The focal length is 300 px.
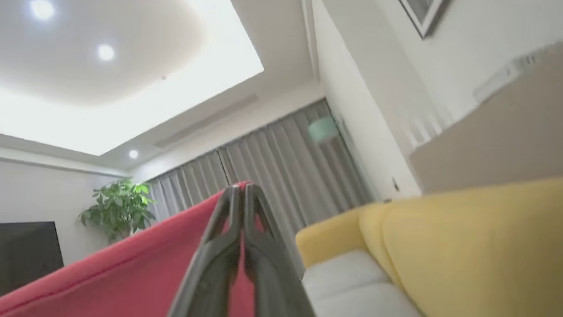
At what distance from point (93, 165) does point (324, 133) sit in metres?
2.815

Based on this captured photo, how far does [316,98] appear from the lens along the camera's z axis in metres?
3.904

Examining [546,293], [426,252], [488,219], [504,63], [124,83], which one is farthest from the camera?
[124,83]

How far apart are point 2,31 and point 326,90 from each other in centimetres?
308.5

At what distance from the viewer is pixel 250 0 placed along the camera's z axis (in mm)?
2255

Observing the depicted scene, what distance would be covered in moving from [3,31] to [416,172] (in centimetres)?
266.0

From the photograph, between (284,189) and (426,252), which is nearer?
(426,252)

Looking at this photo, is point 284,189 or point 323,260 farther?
point 284,189

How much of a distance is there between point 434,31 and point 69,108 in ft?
9.827

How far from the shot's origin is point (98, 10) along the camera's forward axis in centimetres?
192.8

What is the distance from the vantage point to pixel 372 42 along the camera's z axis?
6.357 feet

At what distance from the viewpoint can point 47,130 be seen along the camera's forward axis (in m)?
2.795

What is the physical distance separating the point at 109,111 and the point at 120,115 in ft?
0.523

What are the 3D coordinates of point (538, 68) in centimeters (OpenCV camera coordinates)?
(50.8, -17.9, 66.0)

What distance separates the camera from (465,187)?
1.210 metres

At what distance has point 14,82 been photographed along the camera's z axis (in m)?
2.136

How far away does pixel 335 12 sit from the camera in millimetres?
2006

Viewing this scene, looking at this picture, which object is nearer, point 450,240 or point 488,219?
point 488,219

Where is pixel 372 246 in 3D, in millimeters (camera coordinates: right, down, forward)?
(604, 595, 2109)

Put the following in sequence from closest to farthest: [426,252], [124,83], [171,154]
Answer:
1. [426,252]
2. [124,83]
3. [171,154]

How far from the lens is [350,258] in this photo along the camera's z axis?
243.5 centimetres

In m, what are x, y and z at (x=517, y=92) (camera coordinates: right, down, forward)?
(0.529, -0.148, 0.749)

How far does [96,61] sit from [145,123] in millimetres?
986
